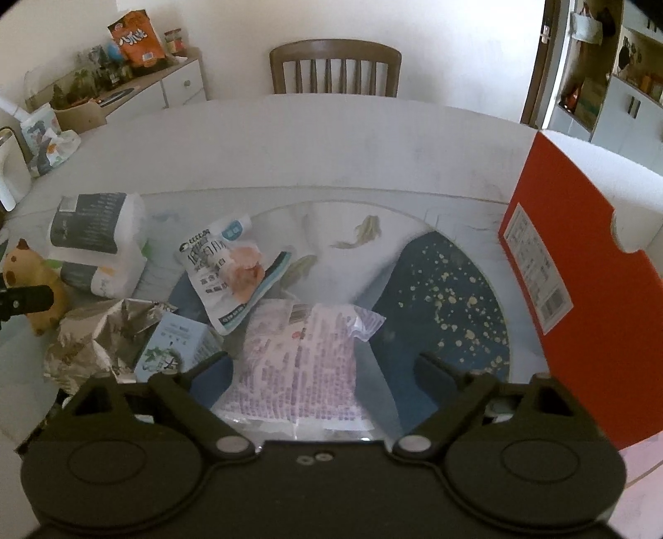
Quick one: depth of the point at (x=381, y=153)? 32.8 cm
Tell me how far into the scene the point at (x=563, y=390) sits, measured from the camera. 6.6 cm
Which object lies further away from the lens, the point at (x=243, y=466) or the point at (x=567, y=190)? The point at (x=567, y=190)
